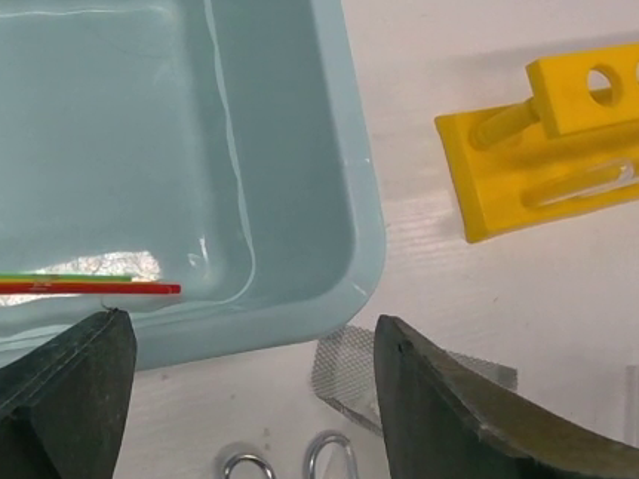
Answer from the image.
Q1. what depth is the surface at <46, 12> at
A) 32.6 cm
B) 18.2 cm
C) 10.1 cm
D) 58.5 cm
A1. A) 32.6 cm

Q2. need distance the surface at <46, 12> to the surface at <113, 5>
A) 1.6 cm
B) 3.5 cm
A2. B) 3.5 cm

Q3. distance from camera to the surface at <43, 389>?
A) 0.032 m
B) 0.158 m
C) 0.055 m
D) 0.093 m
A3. D) 0.093 m

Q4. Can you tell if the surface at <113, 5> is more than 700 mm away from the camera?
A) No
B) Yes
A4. A) No

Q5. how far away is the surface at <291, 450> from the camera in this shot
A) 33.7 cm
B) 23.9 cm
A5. A) 33.7 cm

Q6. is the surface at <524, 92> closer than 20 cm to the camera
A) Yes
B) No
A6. B) No

